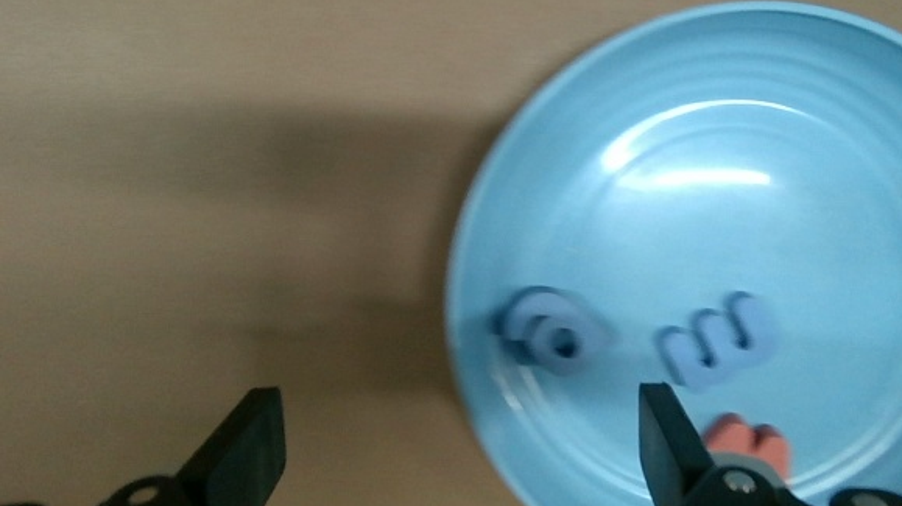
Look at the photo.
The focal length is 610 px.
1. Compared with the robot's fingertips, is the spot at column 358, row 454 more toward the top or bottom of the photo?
bottom
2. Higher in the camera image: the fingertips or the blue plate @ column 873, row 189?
the blue plate @ column 873, row 189
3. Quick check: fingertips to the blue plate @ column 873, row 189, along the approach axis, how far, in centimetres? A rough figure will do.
about 5 cm
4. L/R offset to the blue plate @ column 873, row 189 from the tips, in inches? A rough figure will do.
right by 6 in
